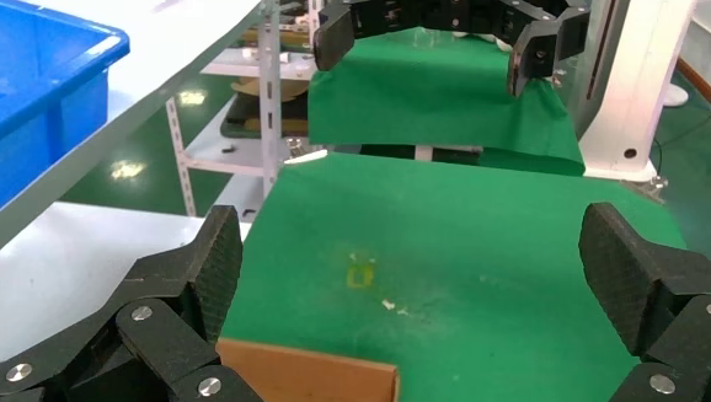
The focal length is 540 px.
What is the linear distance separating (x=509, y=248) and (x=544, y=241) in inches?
2.34

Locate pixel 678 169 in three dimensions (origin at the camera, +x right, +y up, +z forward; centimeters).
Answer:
(192.0, 18.9, 309.7)

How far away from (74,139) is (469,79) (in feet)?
4.26

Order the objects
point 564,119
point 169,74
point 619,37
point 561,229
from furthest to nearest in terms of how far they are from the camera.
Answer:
1. point 619,37
2. point 564,119
3. point 561,229
4. point 169,74

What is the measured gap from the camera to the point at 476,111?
1.58 meters

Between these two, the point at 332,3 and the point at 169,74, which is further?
the point at 169,74

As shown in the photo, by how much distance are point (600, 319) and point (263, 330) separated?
411 millimetres

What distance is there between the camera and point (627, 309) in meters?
0.13

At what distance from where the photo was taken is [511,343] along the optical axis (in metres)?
0.62

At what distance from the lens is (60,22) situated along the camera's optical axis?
36.6 cm

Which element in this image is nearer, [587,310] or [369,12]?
[369,12]

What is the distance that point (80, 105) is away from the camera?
1.174 feet

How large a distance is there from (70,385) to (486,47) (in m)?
1.64

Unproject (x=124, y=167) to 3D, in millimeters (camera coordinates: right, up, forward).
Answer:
(-1088, 158, 2557)

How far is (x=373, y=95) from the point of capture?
62.11 inches

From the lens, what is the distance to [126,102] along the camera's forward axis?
16.77 inches

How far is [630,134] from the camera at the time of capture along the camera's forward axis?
2345 millimetres

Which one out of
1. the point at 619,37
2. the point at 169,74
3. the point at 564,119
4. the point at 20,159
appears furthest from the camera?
the point at 619,37

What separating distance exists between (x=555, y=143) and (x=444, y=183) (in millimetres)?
770

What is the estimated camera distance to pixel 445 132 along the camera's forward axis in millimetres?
1629

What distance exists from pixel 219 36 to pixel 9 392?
51.4 cm

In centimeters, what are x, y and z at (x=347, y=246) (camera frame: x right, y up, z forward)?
(-1.0, -6.4, 75.8)

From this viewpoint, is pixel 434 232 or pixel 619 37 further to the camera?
pixel 619 37
